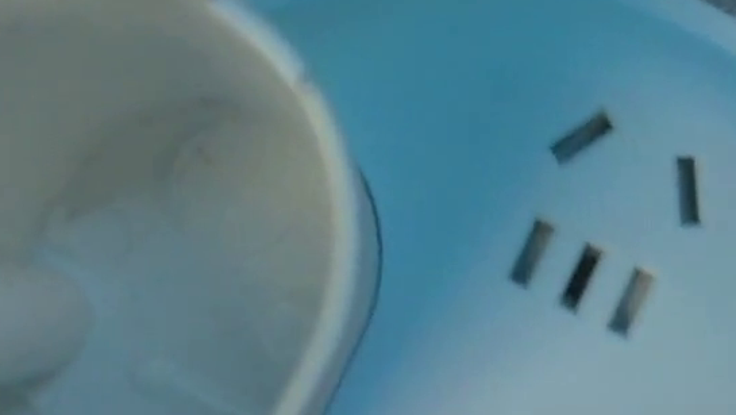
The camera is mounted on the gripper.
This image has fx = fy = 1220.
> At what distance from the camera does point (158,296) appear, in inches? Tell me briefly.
Point (158,296) sits 5.7 in from the camera.
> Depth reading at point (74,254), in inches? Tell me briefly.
The estimated depth of point (74,254) from the camera is 5.7 in.
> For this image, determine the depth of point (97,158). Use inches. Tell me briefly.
From the viewpoint of this photo, point (97,158) is 5.6 in away.
